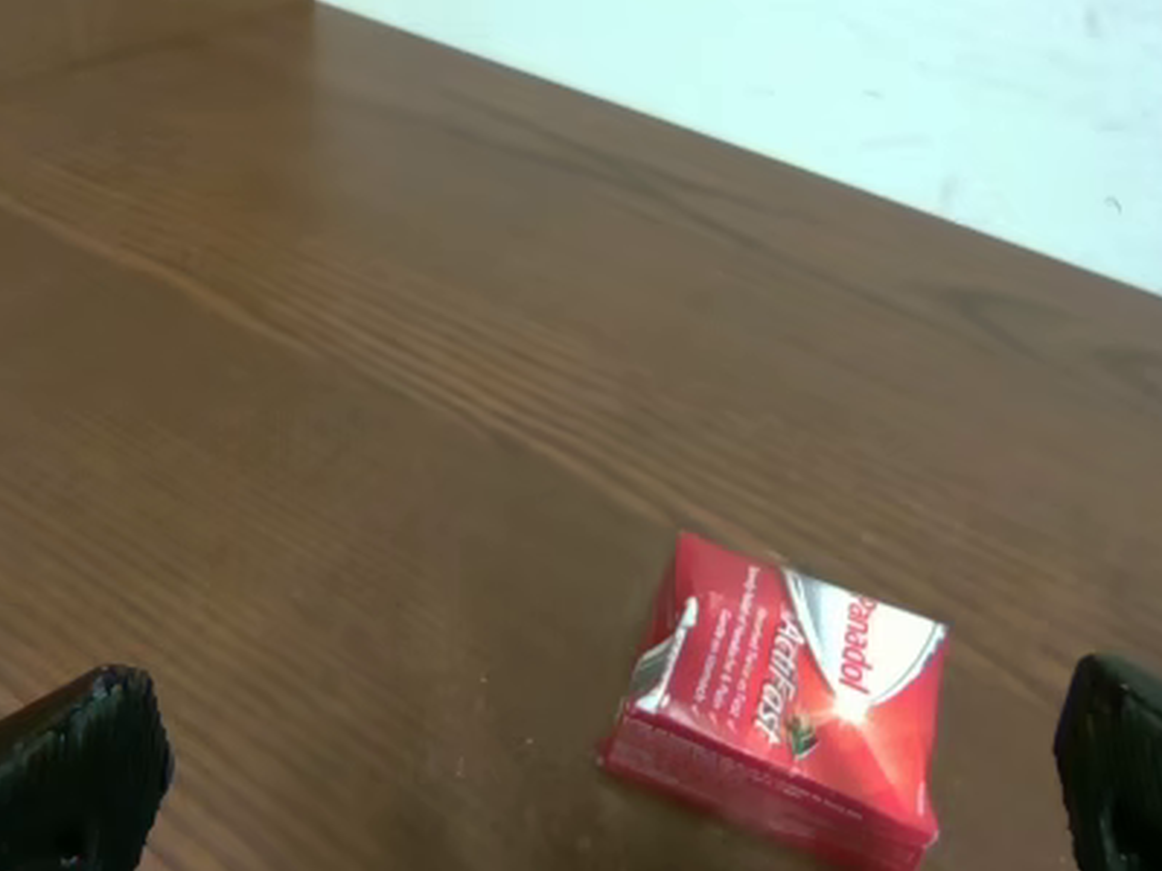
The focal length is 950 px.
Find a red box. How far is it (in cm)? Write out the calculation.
Pixel: (779, 709)
Edges: (643, 654), (927, 759)
Apparent size = sqrt((927 - 643)^2 + (759 - 654)^2) = 303 px
Real size ≈ 7.8 cm
Distance from the camera = focal length * real size / apparent size = 950 * 7.8 / 303 = 24.5 cm
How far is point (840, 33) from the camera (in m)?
0.557
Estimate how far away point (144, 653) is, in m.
0.269
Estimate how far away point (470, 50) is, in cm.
67.9
